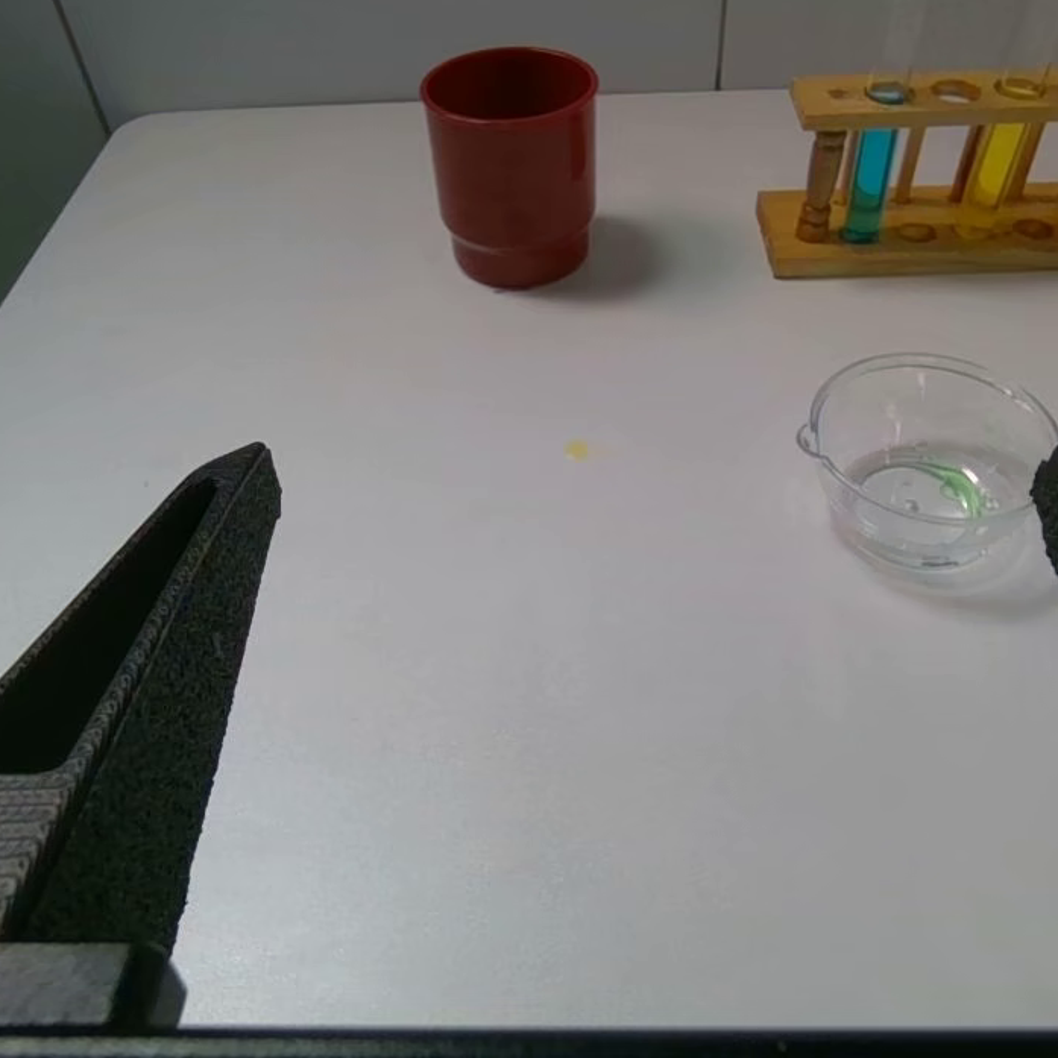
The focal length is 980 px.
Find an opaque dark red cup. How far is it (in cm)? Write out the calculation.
Location: (522, 217)
Edge pixels: (509, 47), (509, 287)
Size in pixels = 287 - 47 = 240 px
Actual size ≈ 11.6 cm
Depth = focal length · actual size / size in pixels = 980 · 11.6 / 240 = 47.4 cm
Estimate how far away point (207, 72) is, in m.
0.627
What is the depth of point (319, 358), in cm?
44.9
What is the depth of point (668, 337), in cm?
45.7
